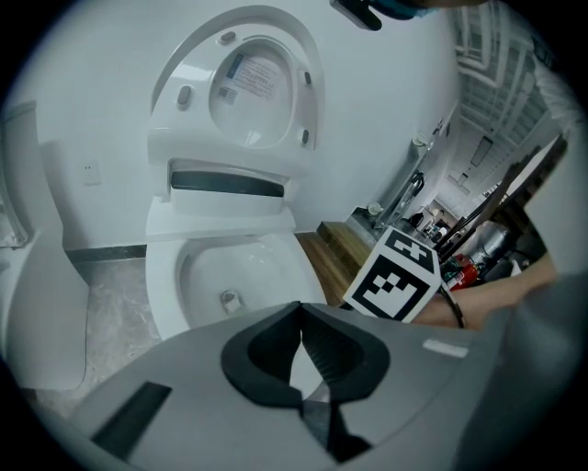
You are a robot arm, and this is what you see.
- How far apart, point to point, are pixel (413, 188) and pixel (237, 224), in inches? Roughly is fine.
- They're about 62 inches apart.
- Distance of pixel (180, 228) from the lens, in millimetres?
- Approximately 259 millimetres.
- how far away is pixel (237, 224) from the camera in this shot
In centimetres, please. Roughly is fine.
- 35 centimetres from the camera.
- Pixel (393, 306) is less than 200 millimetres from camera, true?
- yes
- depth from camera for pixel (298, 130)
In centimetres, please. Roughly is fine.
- Approximately 32 centimetres.
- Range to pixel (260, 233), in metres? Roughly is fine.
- The camera is 0.40 metres from pixel (260, 233).
